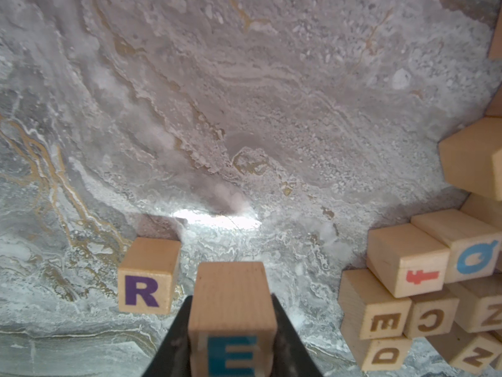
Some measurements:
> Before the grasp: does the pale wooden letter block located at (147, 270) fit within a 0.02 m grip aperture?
no
